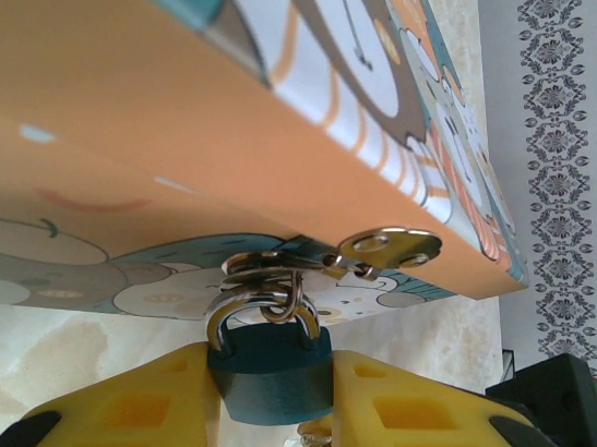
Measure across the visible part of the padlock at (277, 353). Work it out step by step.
Actual size ~ 2.4 cm
Endpoints: (207, 353), (331, 353)
Apparent size = 331 - 207 = 124 px
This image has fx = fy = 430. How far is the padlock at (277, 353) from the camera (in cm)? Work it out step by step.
Distance from the camera = focal length * actual size / apparent size = 430 * 2.4 / 124 = 8.3 cm
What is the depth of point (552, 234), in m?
0.597
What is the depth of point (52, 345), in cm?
12.1
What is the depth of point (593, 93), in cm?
54.6
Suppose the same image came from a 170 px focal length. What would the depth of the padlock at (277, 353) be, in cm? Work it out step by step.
Distance from the camera = focal length * actual size / apparent size = 170 * 2.4 / 124 = 3.3 cm
